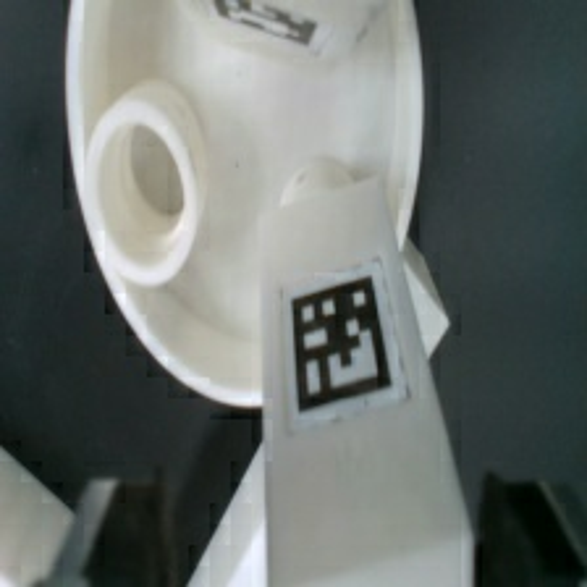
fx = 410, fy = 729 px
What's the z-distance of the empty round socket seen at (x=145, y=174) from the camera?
14.7cm, roughly.
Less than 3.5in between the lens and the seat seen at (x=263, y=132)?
No.
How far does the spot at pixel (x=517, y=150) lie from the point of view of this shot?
The camera is 15.3cm from the spot at pixel (x=517, y=150).
